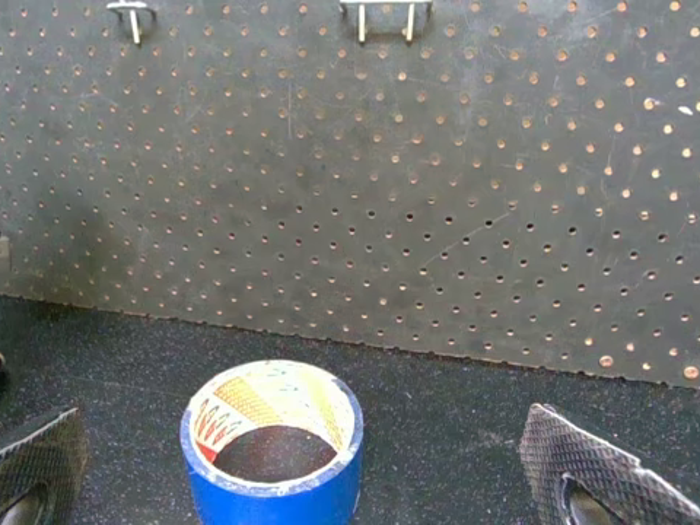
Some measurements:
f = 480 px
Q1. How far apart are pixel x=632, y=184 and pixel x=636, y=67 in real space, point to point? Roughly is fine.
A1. 7 centimetres

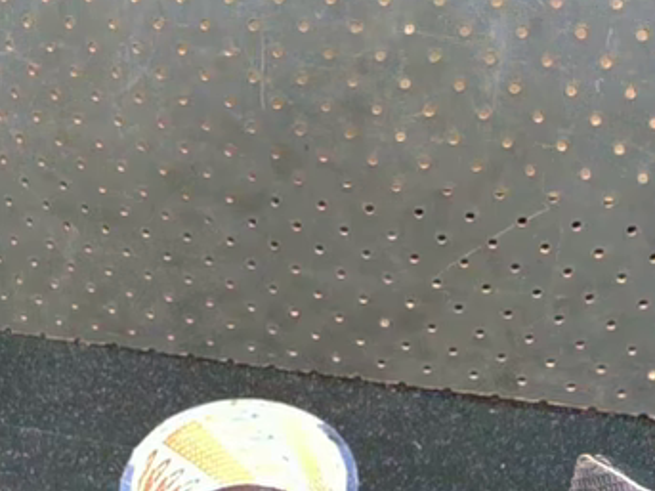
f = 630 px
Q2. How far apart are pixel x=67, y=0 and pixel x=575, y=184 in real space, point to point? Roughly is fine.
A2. 28 centimetres

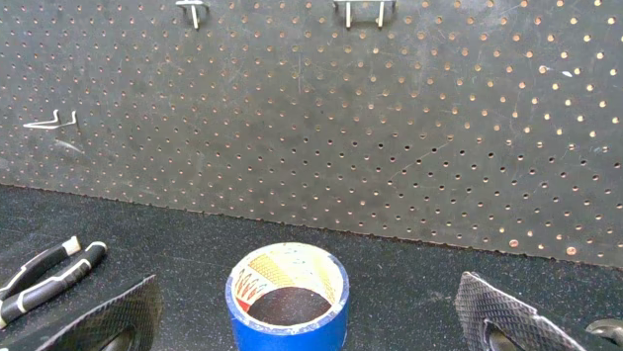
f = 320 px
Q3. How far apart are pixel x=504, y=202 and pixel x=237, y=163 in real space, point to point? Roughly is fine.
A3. 28 centimetres

